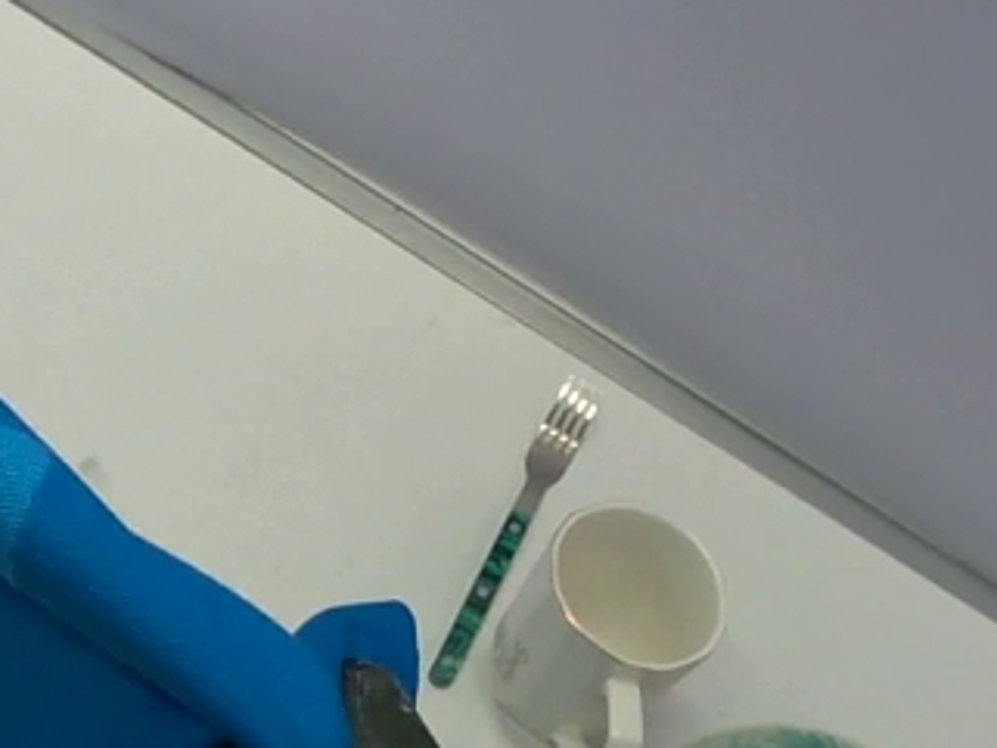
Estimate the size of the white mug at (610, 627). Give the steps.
Physical size: about 12.0 cm
Endpoints: (537, 738), (677, 529)
Size in the image = sqrt((677 - 537)^2 + (738 - 529)^2) = 252 px
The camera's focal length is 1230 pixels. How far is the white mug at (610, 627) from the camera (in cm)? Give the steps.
Distance from the camera = focal length * physical size / size in the image = 1230 * 12.0 / 252 = 58.6 cm
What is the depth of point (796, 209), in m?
0.653
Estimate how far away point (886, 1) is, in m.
0.560
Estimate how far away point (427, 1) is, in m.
0.689
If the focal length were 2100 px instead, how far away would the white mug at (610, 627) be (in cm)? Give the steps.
Distance from the camera = focal length * physical size / size in the image = 2100 * 12.0 / 252 = 100.0 cm
